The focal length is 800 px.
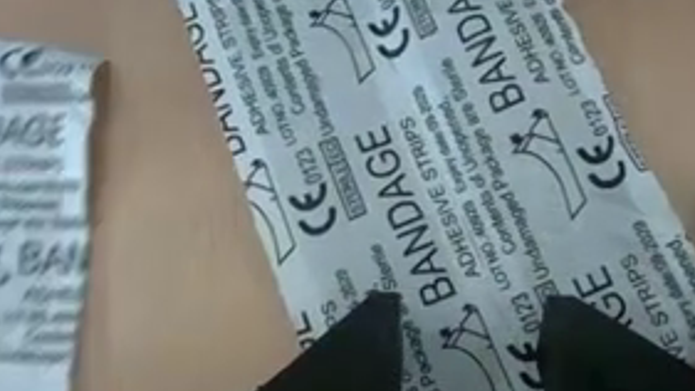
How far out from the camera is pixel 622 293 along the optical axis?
4.14 inches

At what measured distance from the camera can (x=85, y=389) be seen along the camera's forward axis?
0.395 feet

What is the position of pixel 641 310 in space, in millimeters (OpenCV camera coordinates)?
(39, 15, 104)

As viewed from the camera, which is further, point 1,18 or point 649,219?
point 1,18

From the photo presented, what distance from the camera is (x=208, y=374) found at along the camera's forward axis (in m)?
0.12

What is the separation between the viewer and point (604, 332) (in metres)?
0.09

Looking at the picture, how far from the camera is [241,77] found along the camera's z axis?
4.90 inches

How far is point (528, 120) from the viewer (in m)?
0.11

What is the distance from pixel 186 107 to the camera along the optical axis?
0.13 metres

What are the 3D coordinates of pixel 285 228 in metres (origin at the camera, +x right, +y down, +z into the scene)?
(-0.009, 0.005, 0.118)

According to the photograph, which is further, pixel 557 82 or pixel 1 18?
pixel 1 18

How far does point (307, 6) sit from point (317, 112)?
17mm

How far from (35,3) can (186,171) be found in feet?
0.14

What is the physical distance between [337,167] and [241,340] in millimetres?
29

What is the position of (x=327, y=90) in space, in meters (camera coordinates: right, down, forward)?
(-0.003, -0.016, 0.121)

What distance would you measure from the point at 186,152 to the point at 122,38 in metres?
0.02

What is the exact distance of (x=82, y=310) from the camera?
12.3cm

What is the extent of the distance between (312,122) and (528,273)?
39mm

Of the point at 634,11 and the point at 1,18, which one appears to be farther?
the point at 1,18

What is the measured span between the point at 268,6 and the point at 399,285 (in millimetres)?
48

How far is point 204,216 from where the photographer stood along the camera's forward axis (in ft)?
0.40
